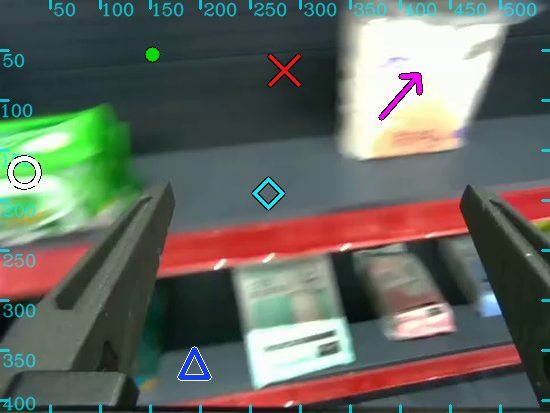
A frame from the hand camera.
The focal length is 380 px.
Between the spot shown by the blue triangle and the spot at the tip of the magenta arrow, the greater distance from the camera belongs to the spot shown by the blue triangle.
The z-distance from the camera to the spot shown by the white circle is 309 mm.
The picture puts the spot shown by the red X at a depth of 610 mm.
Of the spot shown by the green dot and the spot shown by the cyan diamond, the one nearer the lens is the spot shown by the cyan diamond.
